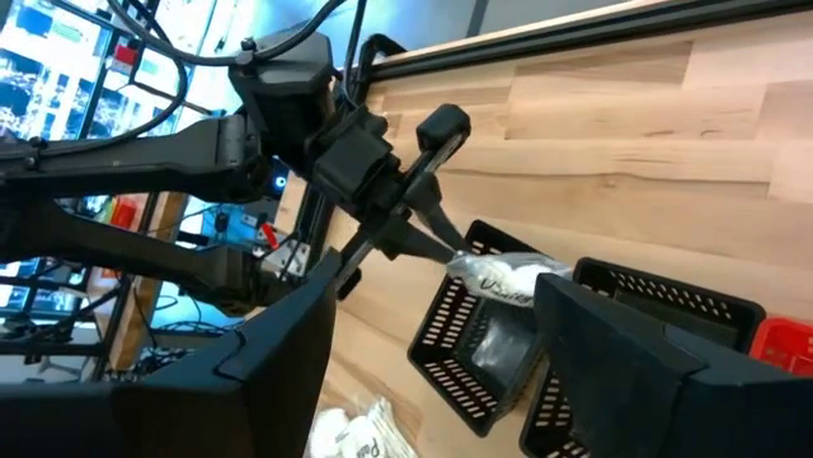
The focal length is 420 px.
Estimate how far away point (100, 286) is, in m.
1.774
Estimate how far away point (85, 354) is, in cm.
145.7
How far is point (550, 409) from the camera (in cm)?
31.9
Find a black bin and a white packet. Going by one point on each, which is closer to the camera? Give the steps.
Black bin: pixel (475, 349), depth ≈ 41.5 cm
White packet: pixel (498, 275), depth ≈ 31.0 cm
Comparison: 31.0 < 41.5
Answer: white packet
